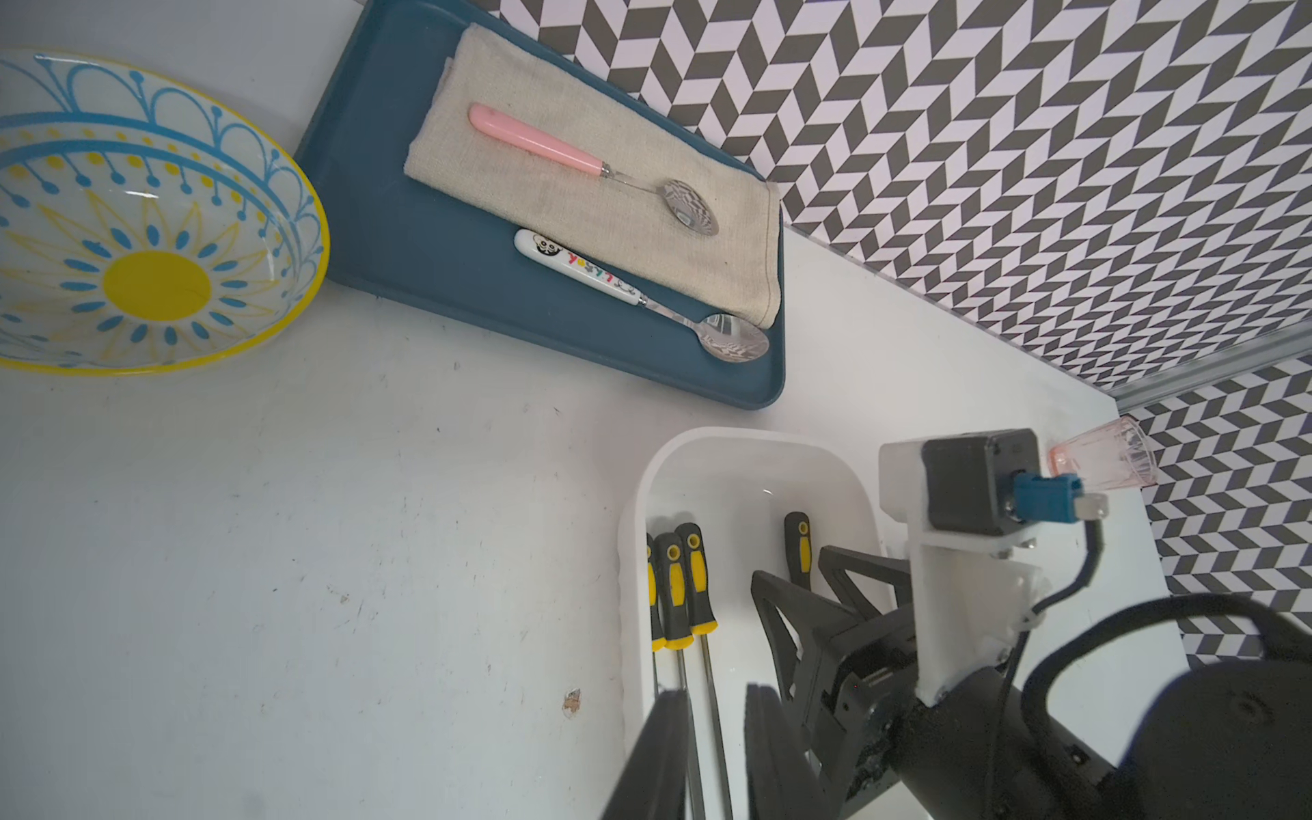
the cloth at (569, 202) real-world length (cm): 28
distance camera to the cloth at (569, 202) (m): 0.33
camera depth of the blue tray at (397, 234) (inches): 11
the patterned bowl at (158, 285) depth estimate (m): 0.22
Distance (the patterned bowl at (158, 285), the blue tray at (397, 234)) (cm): 11
